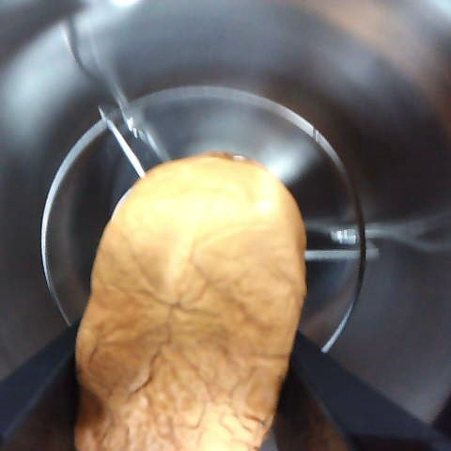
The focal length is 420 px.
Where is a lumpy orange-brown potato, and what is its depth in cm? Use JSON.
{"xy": [194, 309], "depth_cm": 7.6}
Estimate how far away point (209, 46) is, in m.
0.115
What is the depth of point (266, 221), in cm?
8.0
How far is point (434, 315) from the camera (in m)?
0.131
